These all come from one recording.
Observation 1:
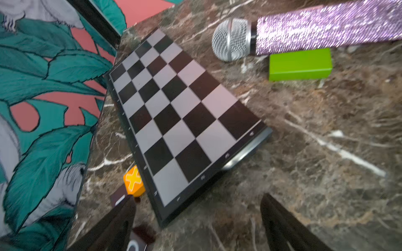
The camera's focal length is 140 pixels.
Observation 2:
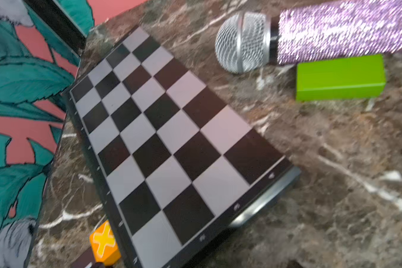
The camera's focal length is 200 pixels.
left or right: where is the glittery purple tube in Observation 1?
right
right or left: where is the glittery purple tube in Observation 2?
right
